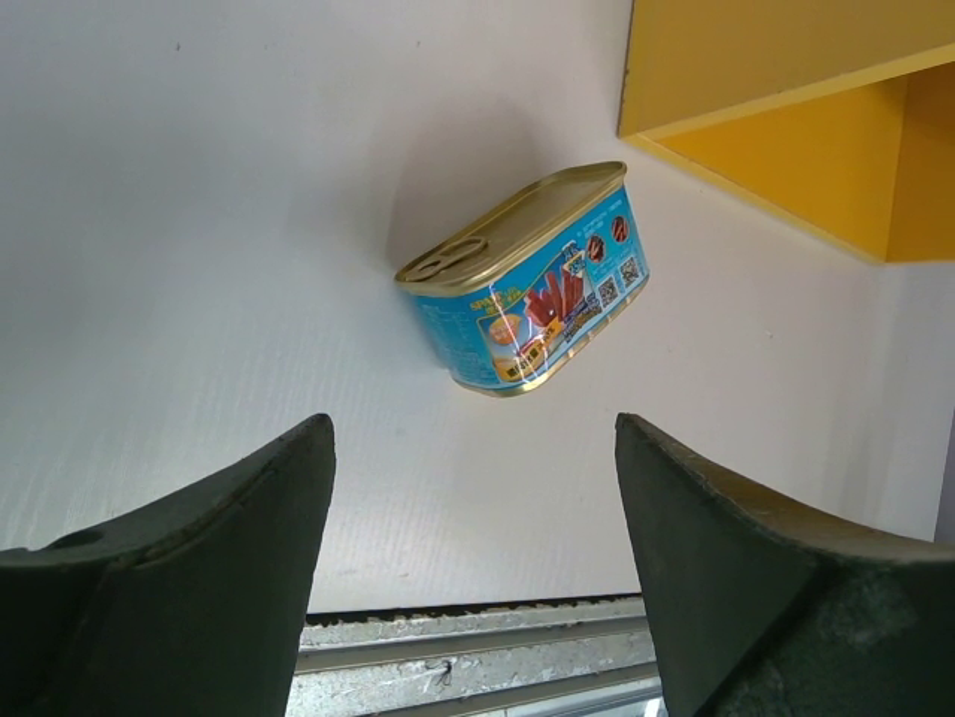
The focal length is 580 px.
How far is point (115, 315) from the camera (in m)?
0.17
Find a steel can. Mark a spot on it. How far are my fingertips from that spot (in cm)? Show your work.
Where the fingertips would meet: at (473, 432), depth ≈ 14.9 cm
Steel can: at (512, 295), depth ≈ 19.8 cm
Ahead = object depth − fingertip depth = 19.8 − 14.9 = 4.9 cm
Right of the fingertips ≈ 1.3 cm
Down from the fingertips ≈ -4.0 cm
Distance = √(ahead² + right² + down²) = √(4.9² + 1.3² + (-4.0)²) = 6.5 cm
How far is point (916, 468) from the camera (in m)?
0.61
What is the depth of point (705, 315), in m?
0.36
